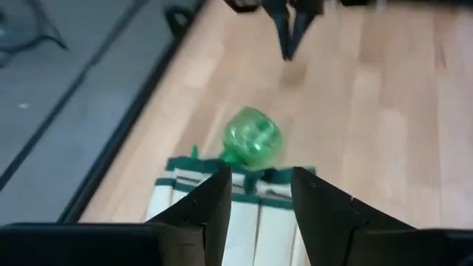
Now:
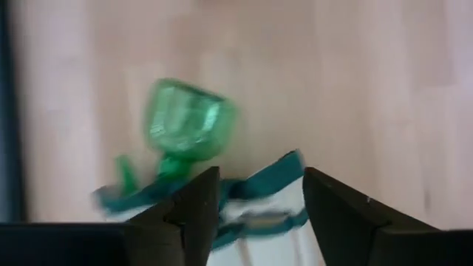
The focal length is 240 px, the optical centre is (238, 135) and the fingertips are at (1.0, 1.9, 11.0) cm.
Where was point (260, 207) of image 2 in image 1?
[279, 188]
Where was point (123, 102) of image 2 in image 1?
[211, 117]
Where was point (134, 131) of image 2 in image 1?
[209, 135]
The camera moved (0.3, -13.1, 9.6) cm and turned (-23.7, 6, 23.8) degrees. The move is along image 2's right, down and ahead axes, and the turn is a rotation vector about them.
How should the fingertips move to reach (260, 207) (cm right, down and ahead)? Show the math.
Same point in image 1: (279, 188)
Lens distortion: small
Corrected for the turn = (279, 188) rotated by (23.7, -6, -23.8) degrees = (251, 74)
Parallax in y = 74 - 207 = -133 px
Pixels from centre = 74 - 135 = -61 px
Depth = (focal length * move down - pixels from centre * move ahead) / parallax = (240 * (-13.1) - (-61) * 9.6) / (-133) = (-3144 - (-585.6)) / (-133) = -2558.4 / (-133) = 19.2 cm
Right of the camera = (x - centre x) * depth / focal length = (260 - 238) * 19.2 / 240 = 1.8 cm
Down from the camera = (y - centre y) * depth / focal length = (207 - 135) * 19.2 / 240 = 5.8 cm
From the fingertips = (right, down, depth) - fingertips = (1.8, 5.8, 19.2) - (1.0, 1.9, 11.0) = (0.8, 3.9, 8.2) cm
Would closing now pinch that exact spot? no
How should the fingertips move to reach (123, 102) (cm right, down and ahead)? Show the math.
Same point in image 1: (211, 117)
Lens distortion: small
Corrected for the turn = (211, 117) rotated by (23.7, -6, -23.8) degrees = (153, 30)
Parallax in y = 30 - 102 = -72 px
Pixels from centre = 30 - 135 = -105 px
Depth = (focal length * move down - pixels from centre * move ahead) / parallax = (240 * (-13.1) - (-105) * 9.6) / (-72) = (-3144 - (-1008)) / (-72) = -2136 / (-72) = 29.7 cm
Right of the camera = (x - centre x) * depth / focal length = (123 - 238) * 29.7 / 240 = -14.2 cm
Down from the camera = (y - centre y) * depth / focal length = (102 - 135) * 29.7 / 240 = -4.1 cm
From the fingertips = (right, down, depth) - fingertips = (-14.2, -4.1, 29.7) - (1.0, 1.9, 11.0) = (-15.2, -6.0, 18.7) cm
Would closing now pinch that exact spot? no
